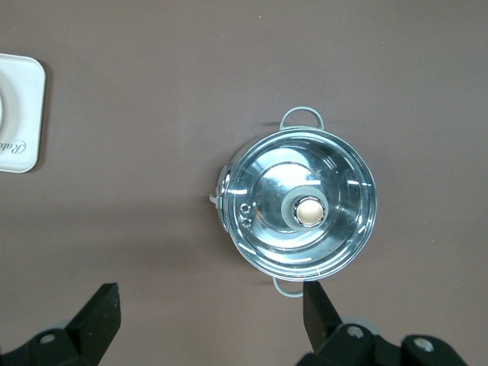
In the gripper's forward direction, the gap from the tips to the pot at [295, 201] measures 10.9 in.
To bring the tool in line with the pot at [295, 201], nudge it right.
